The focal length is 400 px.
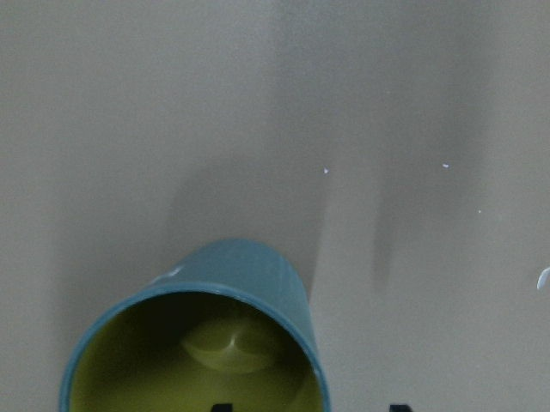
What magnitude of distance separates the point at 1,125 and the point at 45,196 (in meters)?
0.04

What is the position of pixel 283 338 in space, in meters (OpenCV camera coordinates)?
(0.004, 0.073, 0.216)

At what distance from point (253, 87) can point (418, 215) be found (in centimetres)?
10.9

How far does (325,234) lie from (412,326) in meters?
0.07

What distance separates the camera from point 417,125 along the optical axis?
0.675ft

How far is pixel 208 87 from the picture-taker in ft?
0.68

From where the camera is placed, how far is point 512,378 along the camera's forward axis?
0.21m

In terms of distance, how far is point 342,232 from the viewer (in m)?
0.21

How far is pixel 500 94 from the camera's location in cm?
20.3

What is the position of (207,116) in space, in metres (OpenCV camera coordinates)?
(-0.036, -0.047, 0.209)

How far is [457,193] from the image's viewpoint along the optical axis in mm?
208

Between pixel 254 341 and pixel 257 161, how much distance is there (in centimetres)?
9.8

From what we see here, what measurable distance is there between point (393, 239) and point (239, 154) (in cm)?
9.3

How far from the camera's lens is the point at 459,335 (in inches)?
8.41

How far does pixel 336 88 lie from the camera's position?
0.21 m

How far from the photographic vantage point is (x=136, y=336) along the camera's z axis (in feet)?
0.57

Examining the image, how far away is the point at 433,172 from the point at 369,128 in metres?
0.04

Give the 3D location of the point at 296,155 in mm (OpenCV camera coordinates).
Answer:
(11, -26, 209)
